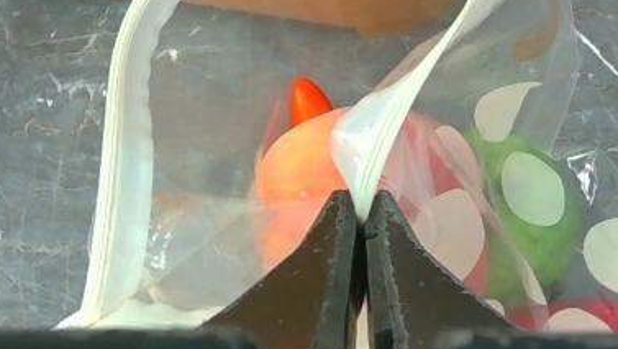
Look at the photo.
Prompt: How far is the surface at 99,130 beyond the surface at 597,243 as seen from the camera?
(a) 5 inches (b) 2 inches (c) 3 inches
Response: c

Prompt: the depth at the surface at 218,317?
(a) 2 inches (b) 3 inches
Response: b

Prompt: Camera-to-surface at 264,323 range?
(a) 3 inches (b) 6 inches (c) 2 inches (d) 10 inches
Response: a

Prompt: Is it the case that the surface at 343,197 is closer to the camera than the surface at 138,299?
(a) No (b) Yes
Response: b

Prompt: Can you measure the surface at 99,130 to the surface at 138,299?
(a) 9 inches (b) 18 inches (c) 65 inches (d) 34 inches
Response: a

Prompt: If you measured straight from the surface at 597,243 to the surface at 218,317 with a ruler, what would you get?
(a) 21 inches (b) 10 inches (c) 44 inches
Response: b

